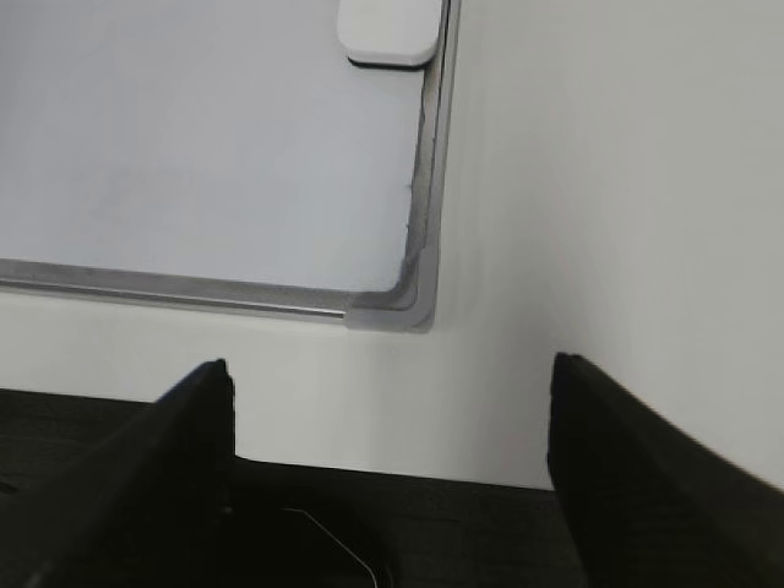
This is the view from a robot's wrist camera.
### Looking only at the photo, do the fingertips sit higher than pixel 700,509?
Yes

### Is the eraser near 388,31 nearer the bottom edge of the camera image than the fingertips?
No

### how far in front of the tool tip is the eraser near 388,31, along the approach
Approx. 31.2 cm

